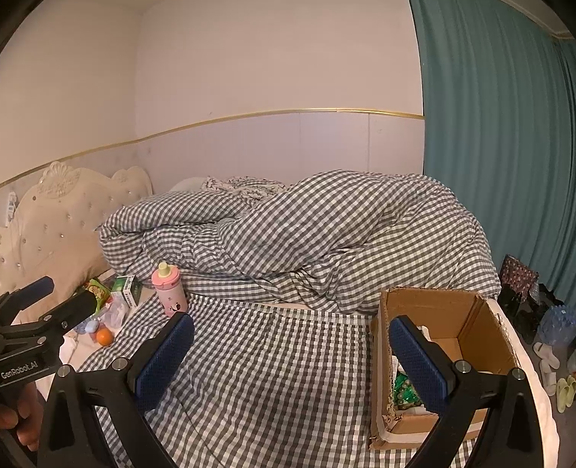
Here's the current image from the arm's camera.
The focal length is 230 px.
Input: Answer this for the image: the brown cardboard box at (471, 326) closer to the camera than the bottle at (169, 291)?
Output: yep
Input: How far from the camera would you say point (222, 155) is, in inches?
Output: I'd say 56.5 in.
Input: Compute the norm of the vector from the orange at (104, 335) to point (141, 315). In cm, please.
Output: I get 14.3 cm.
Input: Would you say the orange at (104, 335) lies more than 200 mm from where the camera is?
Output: yep
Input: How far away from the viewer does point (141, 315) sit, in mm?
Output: Estimated at 572 mm.
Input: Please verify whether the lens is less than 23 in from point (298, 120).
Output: nope
